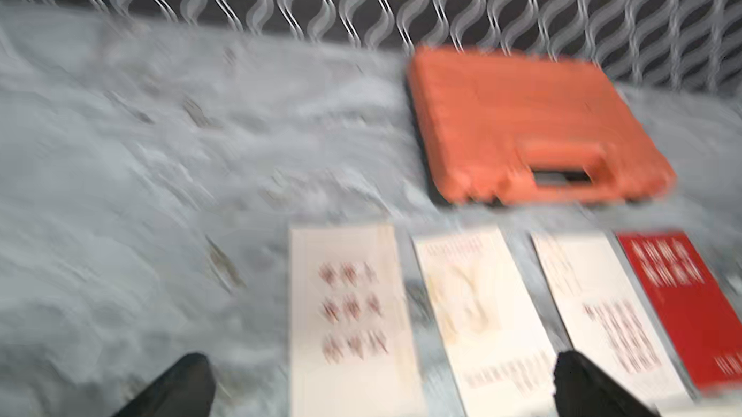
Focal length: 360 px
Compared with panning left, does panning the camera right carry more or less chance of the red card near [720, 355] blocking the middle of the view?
more
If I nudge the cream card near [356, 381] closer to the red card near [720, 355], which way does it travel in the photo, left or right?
right
